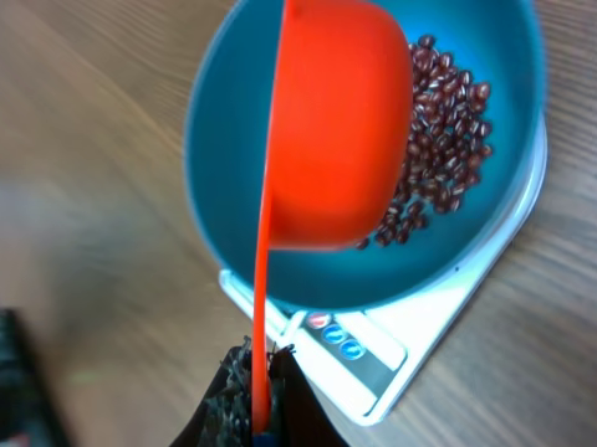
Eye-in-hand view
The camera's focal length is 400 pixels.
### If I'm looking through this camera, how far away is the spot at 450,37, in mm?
195 mm or so.

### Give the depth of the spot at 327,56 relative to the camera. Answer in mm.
Around 89 mm.

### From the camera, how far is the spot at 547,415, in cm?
I'd estimate 21 cm.

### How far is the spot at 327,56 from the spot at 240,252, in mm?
Estimated: 133 mm.

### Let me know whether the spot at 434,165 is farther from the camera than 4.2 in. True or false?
True.

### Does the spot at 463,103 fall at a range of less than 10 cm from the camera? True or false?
False.

